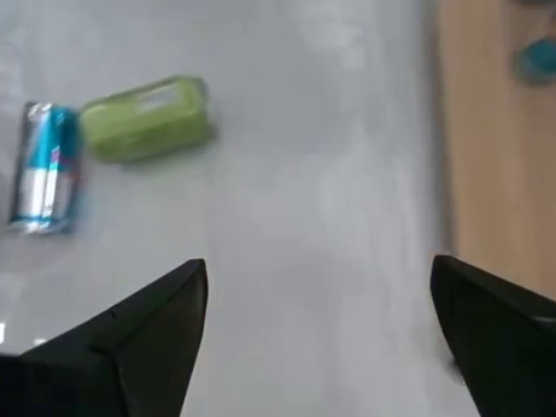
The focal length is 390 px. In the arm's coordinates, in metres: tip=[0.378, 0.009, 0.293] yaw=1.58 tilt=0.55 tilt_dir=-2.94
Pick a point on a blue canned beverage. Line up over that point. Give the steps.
Blue canned beverage: at (48, 152)
Going straight down, the gripper lands at: (327, 286)
Offset right in the image ≈ -0.274 m
Offset up in the image ≈ 0.131 m
Image right, in the arm's axes = (cos(yaw), sin(yaw)) = (cos(1.58), sin(1.58)) = (-0.009, 1.000)
Image up, in the arm's axes = (-sin(yaw), cos(yaw)) = (-1.000, -0.009)
Move = offset right · image right + offset up · image up = -0.274 · (-0.009, 1.000) + 0.131 · (-1.000, -0.009) = (-0.129, -0.275) m
New position = tip + move = (0.378, 0.009) + (-0.129, -0.275) = (0.249, -0.266) m
Length of the move = √((-0.129)² + (-0.275)²) = 0.304 m
Lined up already (within 0.02 m)? 0.304 ≥ 0.02, so no
